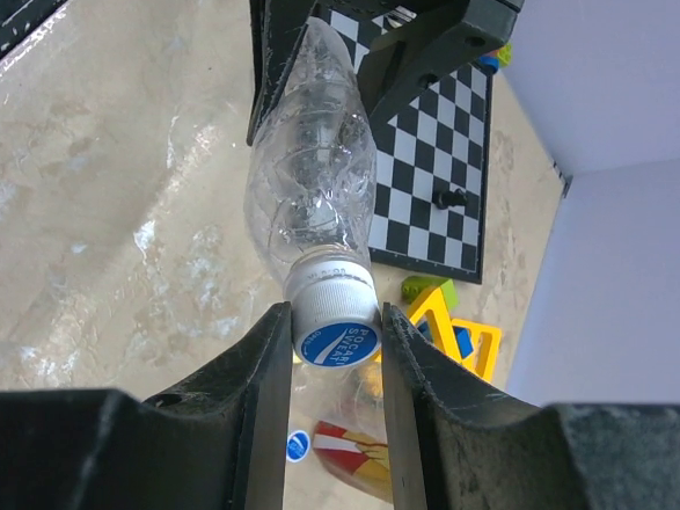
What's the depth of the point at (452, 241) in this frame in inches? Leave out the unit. 23.0
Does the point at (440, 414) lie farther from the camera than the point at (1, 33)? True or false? false
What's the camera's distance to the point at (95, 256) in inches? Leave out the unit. 13.0
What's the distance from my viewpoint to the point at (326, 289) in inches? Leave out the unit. 5.7
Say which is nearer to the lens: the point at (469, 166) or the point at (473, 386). point at (473, 386)
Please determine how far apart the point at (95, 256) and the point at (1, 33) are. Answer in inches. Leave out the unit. 6.1
